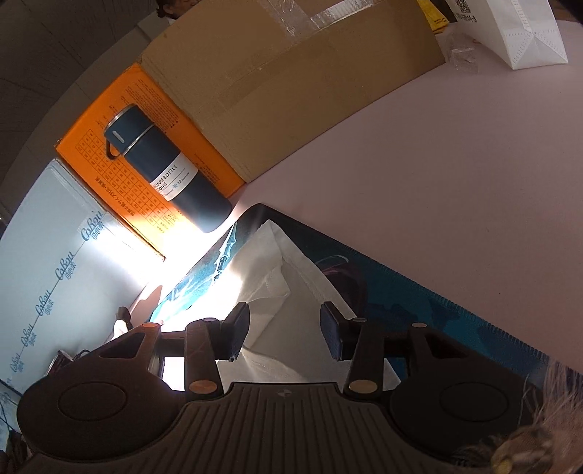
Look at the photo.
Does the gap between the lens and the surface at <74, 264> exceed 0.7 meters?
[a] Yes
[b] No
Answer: [b]
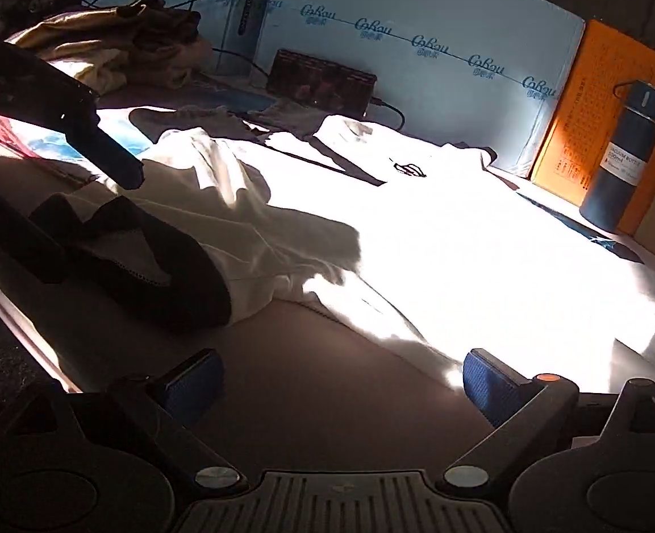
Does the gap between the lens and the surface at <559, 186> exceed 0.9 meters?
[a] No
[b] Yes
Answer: [a]
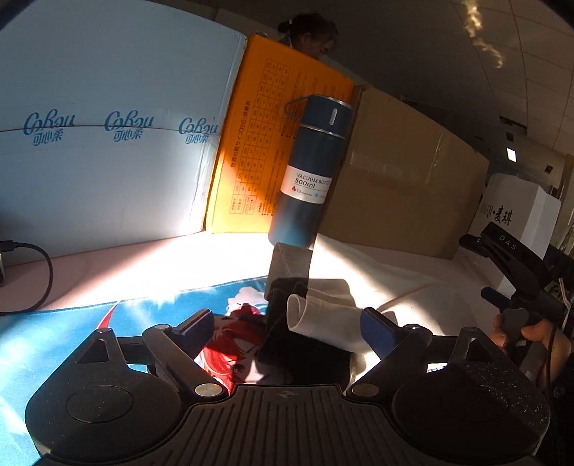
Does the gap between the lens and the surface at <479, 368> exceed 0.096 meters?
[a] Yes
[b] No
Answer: [b]
